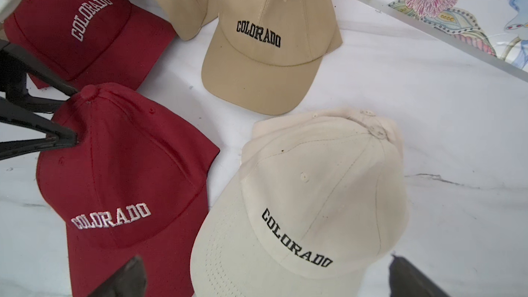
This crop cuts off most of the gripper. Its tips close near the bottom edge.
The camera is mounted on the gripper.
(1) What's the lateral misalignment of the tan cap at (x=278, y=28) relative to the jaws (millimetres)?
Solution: 14 mm right
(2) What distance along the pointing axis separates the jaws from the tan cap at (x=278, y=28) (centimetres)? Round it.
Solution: approximately 30 cm
